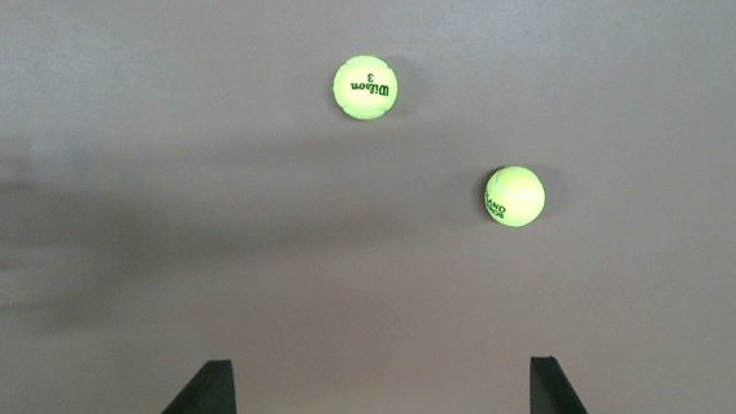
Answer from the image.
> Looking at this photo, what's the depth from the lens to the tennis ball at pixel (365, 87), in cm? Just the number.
51.8
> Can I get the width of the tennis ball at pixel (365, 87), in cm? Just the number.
6.4
